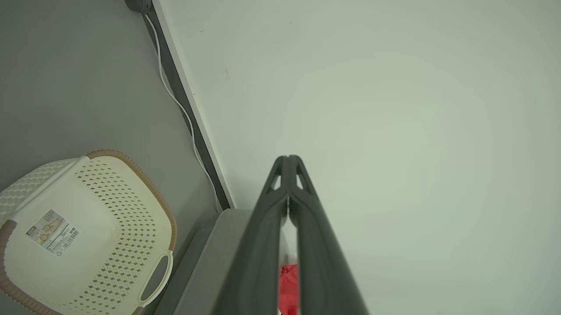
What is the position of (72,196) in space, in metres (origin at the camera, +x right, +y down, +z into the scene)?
(-0.392, 0.084, 0.384)

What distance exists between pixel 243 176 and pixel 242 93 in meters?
0.34

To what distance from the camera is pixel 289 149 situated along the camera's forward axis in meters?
0.72

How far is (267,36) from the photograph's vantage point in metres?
0.52

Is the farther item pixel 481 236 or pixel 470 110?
pixel 481 236

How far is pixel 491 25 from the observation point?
426 mm

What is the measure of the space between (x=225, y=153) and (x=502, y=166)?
865 millimetres

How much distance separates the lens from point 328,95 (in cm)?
59.2

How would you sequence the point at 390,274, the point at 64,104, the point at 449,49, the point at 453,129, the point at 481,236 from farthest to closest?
the point at 390,274 > the point at 481,236 > the point at 453,129 > the point at 449,49 > the point at 64,104

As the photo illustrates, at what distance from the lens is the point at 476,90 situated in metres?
0.51

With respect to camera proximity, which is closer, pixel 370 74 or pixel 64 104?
pixel 64 104

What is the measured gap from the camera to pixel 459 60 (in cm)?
48.0

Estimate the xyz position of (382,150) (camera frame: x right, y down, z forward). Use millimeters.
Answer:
(320, -4, 665)

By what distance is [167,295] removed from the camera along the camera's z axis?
1.690ft

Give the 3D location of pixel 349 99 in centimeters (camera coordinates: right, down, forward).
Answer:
(19.2, -14.5, 58.6)

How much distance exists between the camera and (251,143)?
0.74m

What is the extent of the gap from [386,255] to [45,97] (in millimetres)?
1243

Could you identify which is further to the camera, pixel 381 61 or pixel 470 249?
pixel 470 249

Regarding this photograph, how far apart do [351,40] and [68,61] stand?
0.59 m

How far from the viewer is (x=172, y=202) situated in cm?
65.6

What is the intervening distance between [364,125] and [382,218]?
0.43 m

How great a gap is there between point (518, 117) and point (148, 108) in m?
0.99

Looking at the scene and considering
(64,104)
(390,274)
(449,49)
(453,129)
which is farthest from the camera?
(390,274)
